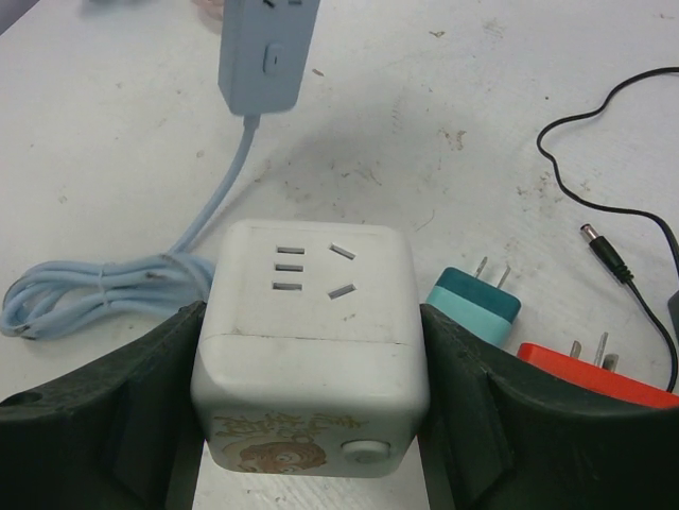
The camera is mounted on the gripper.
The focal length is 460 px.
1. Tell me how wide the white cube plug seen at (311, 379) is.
54 millimetres
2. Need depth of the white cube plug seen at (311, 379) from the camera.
102 millimetres
